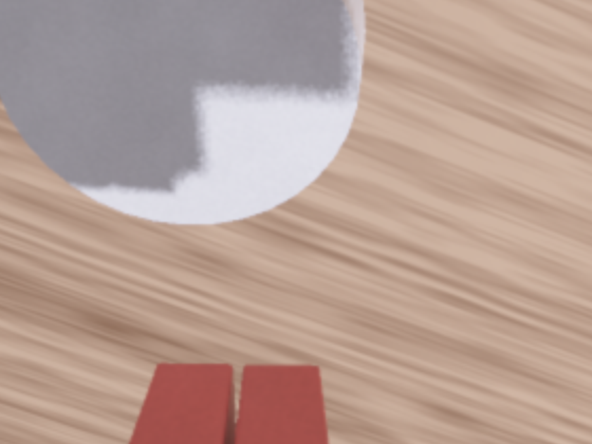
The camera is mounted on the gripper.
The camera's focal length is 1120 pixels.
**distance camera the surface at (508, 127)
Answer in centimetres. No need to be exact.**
17

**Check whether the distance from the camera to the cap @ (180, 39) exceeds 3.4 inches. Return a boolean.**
True

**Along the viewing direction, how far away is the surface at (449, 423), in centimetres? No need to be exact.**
21

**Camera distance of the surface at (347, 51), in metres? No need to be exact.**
0.15

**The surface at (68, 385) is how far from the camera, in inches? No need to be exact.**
8

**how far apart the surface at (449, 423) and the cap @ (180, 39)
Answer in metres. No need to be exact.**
0.09

